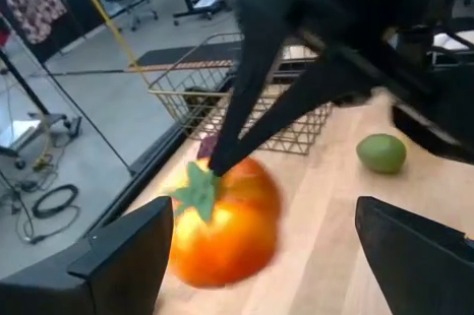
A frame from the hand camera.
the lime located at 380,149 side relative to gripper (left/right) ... right
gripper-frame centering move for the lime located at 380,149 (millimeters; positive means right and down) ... 170, 73
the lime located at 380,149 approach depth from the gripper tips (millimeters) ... 293
